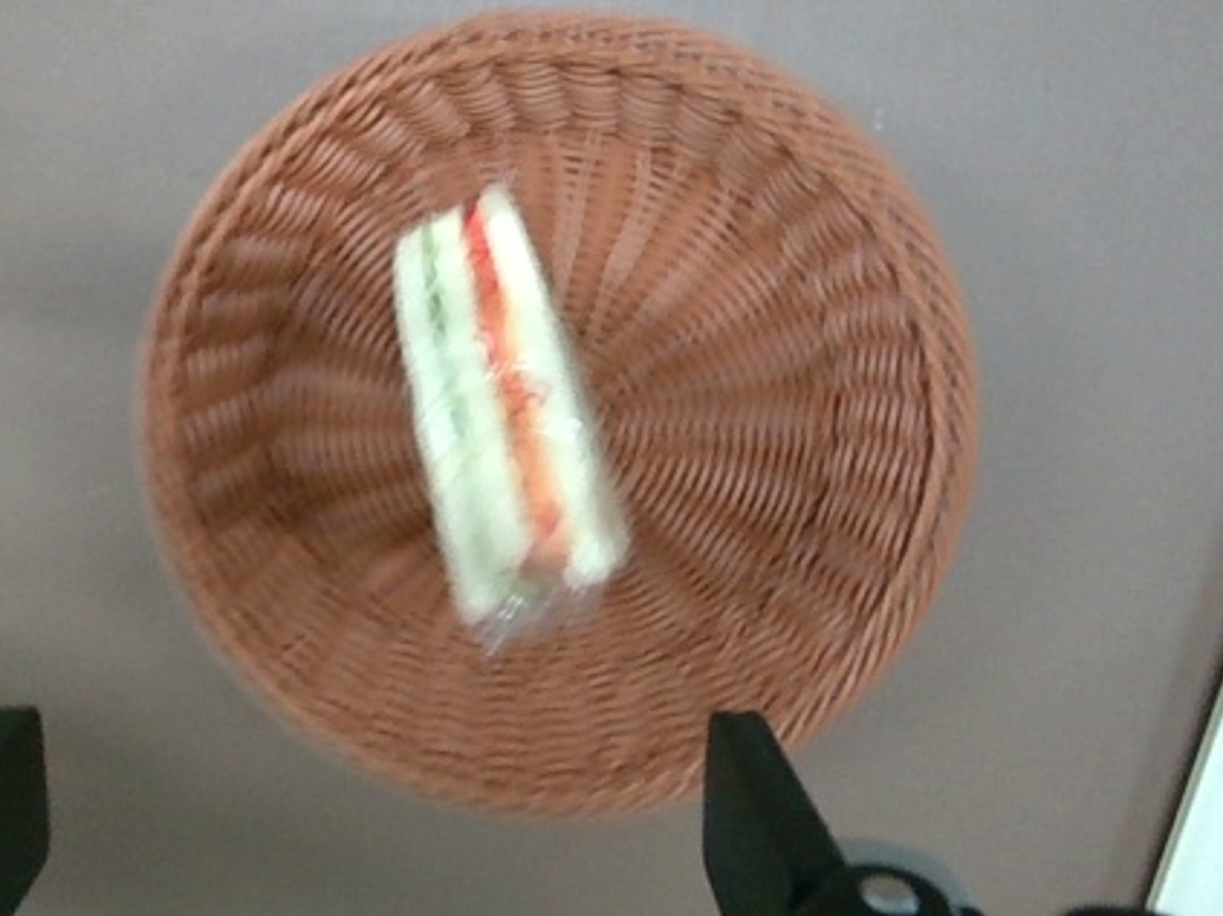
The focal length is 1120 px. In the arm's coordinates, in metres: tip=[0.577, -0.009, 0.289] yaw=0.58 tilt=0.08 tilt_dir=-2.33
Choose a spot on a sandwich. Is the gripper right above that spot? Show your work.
Sandwich: at (501, 411)
Where the gripper would land: (470, 426)
Offset right in the picture ≈ 0.010 m
Offset up in the picture ≈ 0.004 m
Picture right, in the arm's axes = (cos(yaw), sin(yaw)) = (cos(0.58), sin(0.58)) = (0.836, 0.548)
Picture up, in the arm's axes = (-sin(yaw), cos(yaw)) = (-0.548, 0.836)
Move = offset right · picture right + offset up · picture up = 0.010 · (0.836, 0.548) + 0.004 · (-0.548, 0.836) = (0.006, 0.009) m
Target = tip + move = (0.577, -0.009) + (0.006, 0.009) = (0.583, 0.000) m
Distance to move = √(0.006² + 0.009²) = 0.011 m
Lined up (within 0.02 m)? 0.011 < 0.02, so yes
